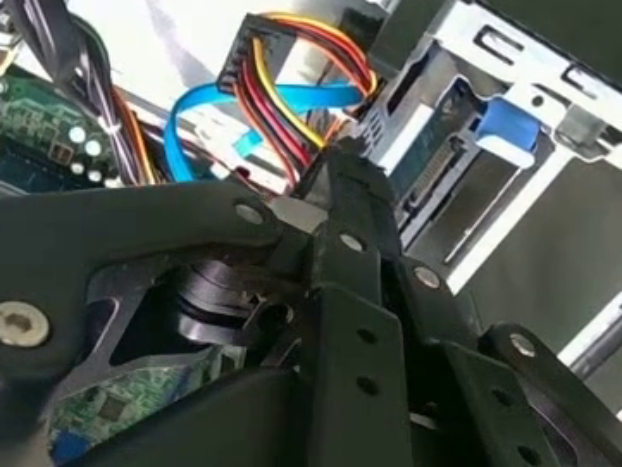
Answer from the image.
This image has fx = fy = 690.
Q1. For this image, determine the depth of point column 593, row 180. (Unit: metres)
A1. 0.272 metres

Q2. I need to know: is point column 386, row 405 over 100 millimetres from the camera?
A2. no

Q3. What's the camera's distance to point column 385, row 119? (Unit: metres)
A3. 0.221 metres

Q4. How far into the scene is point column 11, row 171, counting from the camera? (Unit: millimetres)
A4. 327 millimetres

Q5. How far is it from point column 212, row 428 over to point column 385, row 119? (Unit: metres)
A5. 0.161 metres

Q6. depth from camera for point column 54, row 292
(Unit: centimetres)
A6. 7.6 centimetres

